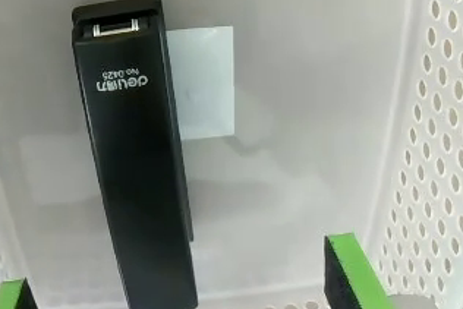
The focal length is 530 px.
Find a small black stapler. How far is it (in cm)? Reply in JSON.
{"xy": [135, 155], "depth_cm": 17.5}
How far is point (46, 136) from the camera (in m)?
0.219
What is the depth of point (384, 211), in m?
0.251
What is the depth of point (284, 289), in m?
0.281
